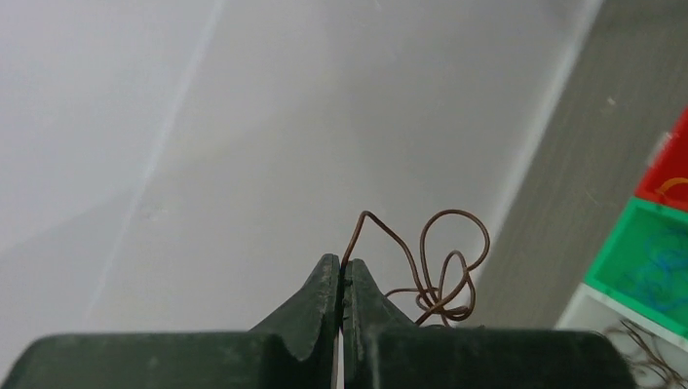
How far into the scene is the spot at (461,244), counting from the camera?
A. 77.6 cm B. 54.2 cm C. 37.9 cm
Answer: A
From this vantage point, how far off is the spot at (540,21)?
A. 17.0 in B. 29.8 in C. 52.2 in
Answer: B
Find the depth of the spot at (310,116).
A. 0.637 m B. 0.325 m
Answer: A
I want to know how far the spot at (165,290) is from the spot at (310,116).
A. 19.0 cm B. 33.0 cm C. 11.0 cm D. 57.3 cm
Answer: B
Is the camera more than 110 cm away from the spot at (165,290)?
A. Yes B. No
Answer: B
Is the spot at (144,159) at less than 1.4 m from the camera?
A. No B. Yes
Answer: B
